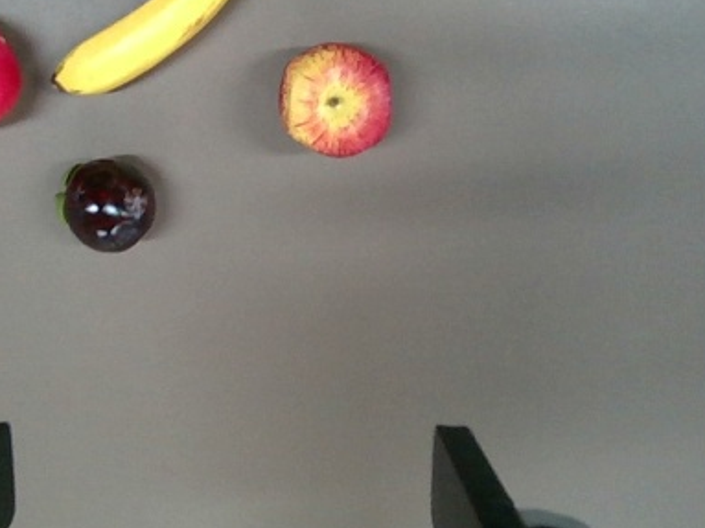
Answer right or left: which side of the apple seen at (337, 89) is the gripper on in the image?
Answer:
left
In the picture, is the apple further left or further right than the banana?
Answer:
right
